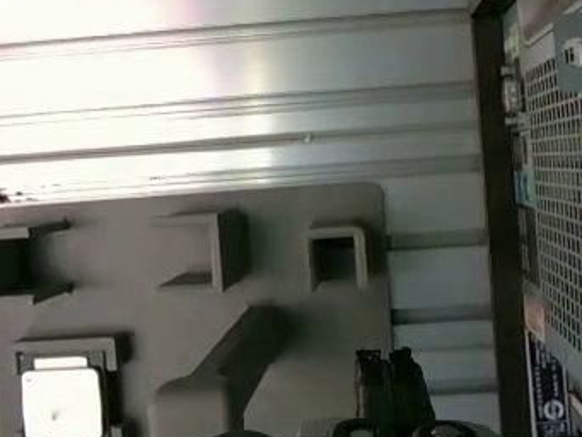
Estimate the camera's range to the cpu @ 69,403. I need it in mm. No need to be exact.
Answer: 370 mm
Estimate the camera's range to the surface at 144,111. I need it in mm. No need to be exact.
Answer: 375 mm
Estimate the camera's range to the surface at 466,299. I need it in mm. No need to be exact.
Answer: 358 mm
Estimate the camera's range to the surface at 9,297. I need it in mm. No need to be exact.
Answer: 346 mm
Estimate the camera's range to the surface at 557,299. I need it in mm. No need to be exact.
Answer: 272 mm
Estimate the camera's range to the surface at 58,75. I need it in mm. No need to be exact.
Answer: 379 mm
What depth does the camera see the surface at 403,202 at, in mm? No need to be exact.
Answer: 359 mm
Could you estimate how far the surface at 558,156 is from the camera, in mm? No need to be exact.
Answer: 250 mm
